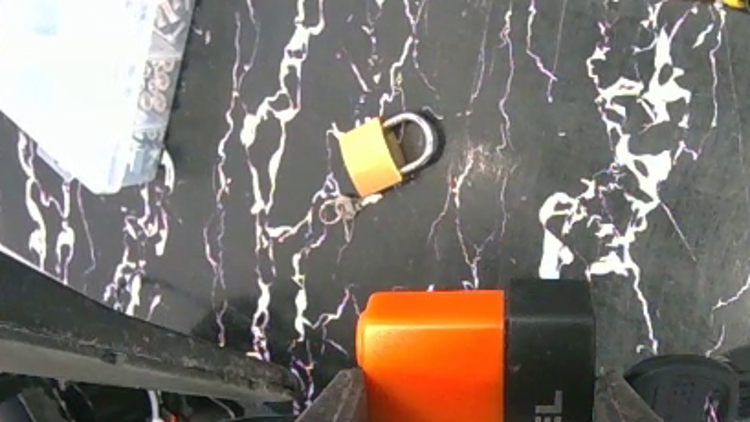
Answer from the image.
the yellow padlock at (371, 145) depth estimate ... 42.9 cm
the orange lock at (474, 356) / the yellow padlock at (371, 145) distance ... 30.9 cm
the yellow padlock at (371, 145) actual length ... 5.4 cm
